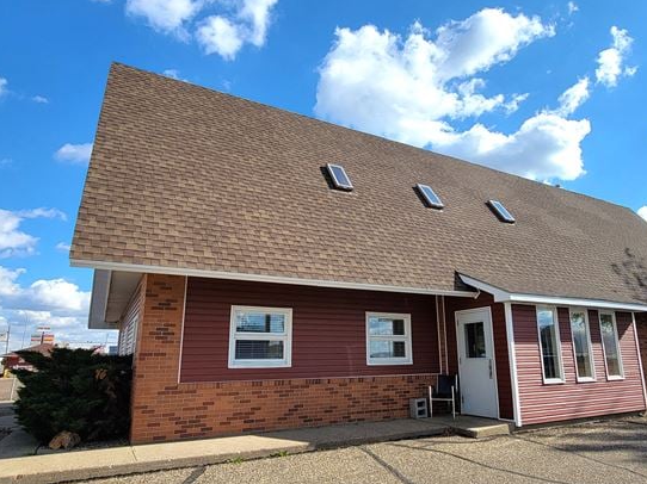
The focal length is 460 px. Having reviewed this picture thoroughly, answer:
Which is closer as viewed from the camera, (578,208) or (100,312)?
(100,312)

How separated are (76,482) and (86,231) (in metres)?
3.50

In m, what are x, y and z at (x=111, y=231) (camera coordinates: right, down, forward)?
(-3.31, -0.15, 7.50)

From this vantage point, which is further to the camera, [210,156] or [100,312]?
[100,312]

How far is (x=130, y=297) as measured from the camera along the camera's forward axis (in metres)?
12.3

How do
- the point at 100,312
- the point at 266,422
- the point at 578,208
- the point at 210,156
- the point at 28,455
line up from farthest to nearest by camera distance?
1. the point at 578,208
2. the point at 100,312
3. the point at 210,156
4. the point at 266,422
5. the point at 28,455

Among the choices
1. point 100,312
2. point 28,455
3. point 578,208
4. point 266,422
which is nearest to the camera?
point 28,455

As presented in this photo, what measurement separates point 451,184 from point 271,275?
8396 millimetres

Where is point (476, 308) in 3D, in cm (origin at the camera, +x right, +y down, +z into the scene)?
(340, 147, 981)

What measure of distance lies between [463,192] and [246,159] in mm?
7086

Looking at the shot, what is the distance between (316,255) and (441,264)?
3097 mm

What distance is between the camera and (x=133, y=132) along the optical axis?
9918 millimetres

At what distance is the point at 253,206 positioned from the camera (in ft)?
31.0

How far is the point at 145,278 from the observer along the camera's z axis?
8270 millimetres

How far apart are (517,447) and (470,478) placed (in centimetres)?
220

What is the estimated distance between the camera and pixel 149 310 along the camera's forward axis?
26.3 ft

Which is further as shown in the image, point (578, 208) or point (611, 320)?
point (578, 208)

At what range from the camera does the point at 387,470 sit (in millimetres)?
6097

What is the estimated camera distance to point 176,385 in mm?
7906

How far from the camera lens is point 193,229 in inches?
326

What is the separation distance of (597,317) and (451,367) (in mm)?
3738

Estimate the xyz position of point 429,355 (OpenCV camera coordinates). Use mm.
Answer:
(2429, 2602, 10198)

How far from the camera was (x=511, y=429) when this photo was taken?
8611 millimetres
